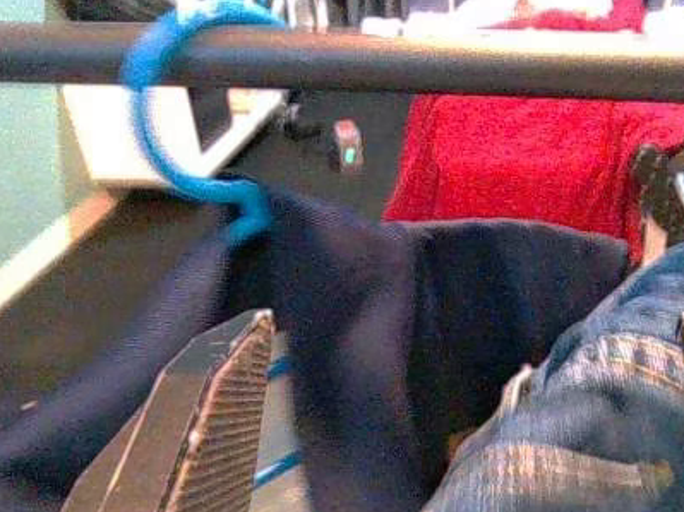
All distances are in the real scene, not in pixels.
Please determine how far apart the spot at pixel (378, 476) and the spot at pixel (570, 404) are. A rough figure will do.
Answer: 9cm.
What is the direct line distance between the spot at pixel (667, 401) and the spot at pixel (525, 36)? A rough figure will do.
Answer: 12cm.
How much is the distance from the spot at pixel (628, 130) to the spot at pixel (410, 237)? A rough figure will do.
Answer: 102cm.
